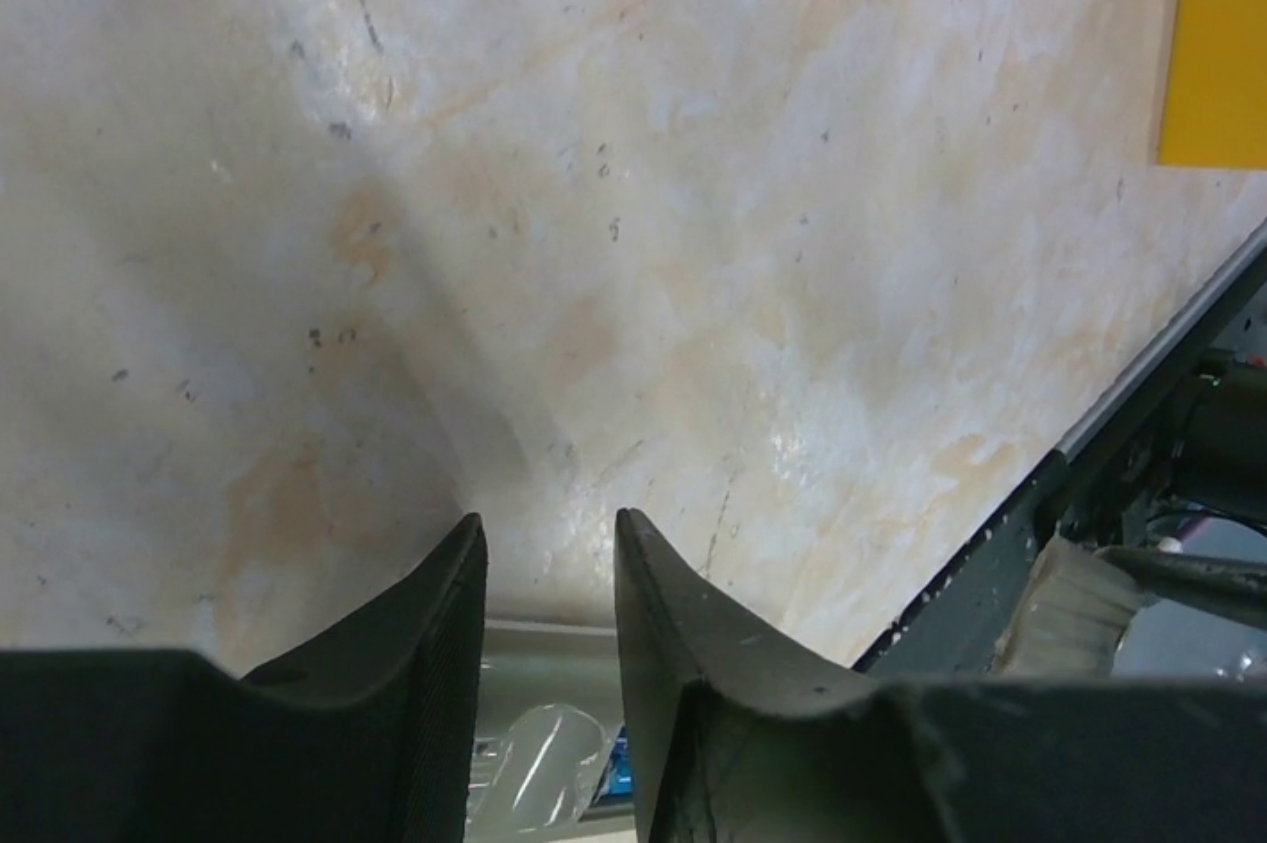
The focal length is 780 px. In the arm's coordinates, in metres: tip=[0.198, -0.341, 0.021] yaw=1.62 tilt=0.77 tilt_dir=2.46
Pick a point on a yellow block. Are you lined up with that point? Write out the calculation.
Yellow block: at (1232, 81)
Spot straight below the gripper: (522, 508)
Offset right in the image ~ 0.247 m
Offset up in the image ~ 0.094 m
Image right, in the arm's axes = (cos(yaw), sin(yaw)) = (cos(1.62), sin(1.62)) = (-0.049, 0.999)
Image up, in the arm's axes = (-sin(yaw), cos(yaw)) = (-0.999, -0.049)
Move = offset right * image right + offset up * image up = 0.247 * (-0.049, 0.999) + 0.094 * (-0.999, -0.049) = (-0.106, 0.242) m
Goal = tip + move = (0.198, -0.341) + (-0.106, 0.242) = (0.092, -0.099) m
Distance to move = sqrt((-0.106)**2 + 0.242**2) = 0.264 m
Lined up (within 0.02 m)? 0.264 >= 0.02, so no
